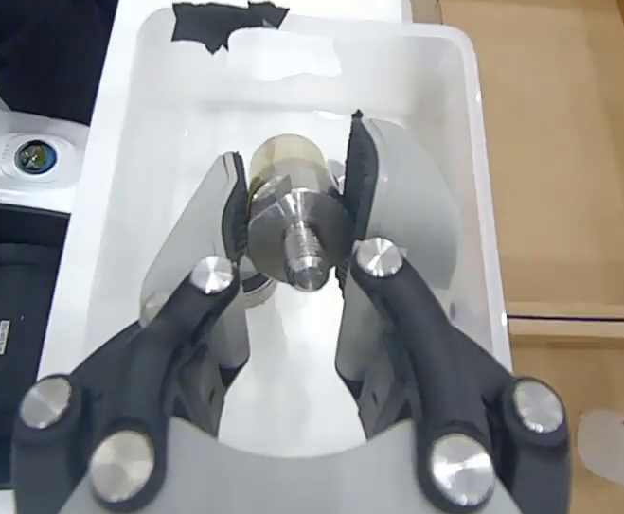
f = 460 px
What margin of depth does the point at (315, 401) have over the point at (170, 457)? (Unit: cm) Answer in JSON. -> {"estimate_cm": 24.0}
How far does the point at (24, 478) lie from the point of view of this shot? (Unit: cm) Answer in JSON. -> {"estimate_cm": 7.0}
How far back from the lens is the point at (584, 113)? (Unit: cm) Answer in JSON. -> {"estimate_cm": 35.0}
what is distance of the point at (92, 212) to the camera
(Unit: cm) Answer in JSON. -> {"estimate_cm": 31.0}
